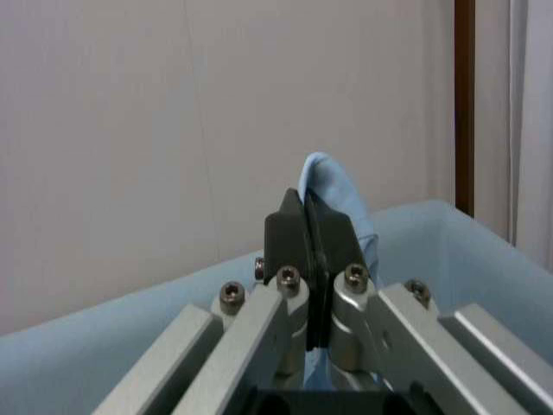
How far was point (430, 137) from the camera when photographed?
867 mm

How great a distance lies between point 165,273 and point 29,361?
294mm

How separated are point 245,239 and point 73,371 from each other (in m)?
0.440

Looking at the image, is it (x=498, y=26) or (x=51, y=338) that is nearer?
(x=51, y=338)

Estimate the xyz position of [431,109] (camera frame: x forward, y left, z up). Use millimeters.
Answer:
(849, -481, 228)

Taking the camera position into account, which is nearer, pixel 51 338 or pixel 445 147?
pixel 51 338

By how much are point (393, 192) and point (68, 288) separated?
92.4 cm

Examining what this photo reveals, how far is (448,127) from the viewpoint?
2.852 ft

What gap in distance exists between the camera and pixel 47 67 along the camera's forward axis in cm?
60.2

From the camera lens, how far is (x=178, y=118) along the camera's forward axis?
2.264 feet

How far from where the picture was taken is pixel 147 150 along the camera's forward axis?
2.234 ft

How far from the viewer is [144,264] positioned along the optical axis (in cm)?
71.6

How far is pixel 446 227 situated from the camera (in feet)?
2.473

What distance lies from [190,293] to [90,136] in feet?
1.175

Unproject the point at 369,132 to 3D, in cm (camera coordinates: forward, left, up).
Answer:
(83.4, -28.4, 17.1)

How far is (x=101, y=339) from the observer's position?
595 millimetres
